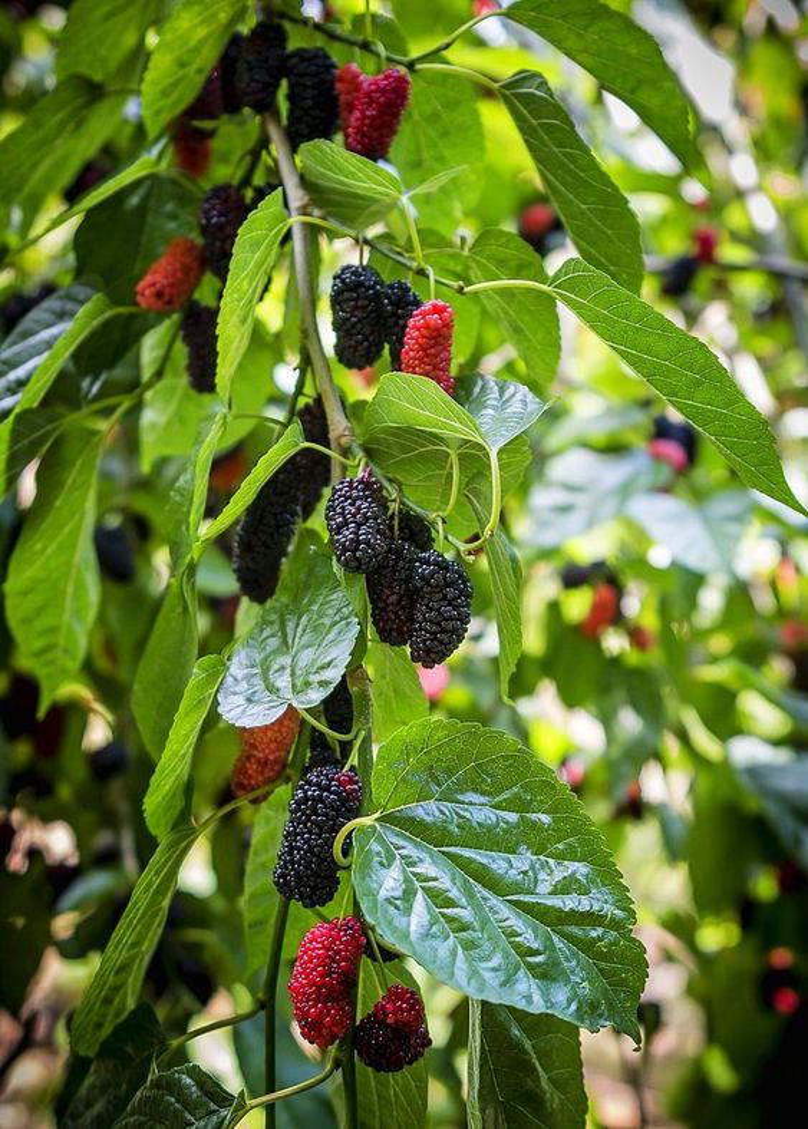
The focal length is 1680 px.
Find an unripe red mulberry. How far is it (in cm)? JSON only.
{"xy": [326, 980], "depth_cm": 30.5}
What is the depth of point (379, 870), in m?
0.298
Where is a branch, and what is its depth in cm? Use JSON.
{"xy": [307, 289], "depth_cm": 36.1}
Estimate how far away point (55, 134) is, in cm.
45.5
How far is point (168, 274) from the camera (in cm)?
40.8
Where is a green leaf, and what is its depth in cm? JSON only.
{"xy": [497, 878], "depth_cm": 29.9}
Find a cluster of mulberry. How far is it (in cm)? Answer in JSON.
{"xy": [280, 511], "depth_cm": 35.7}
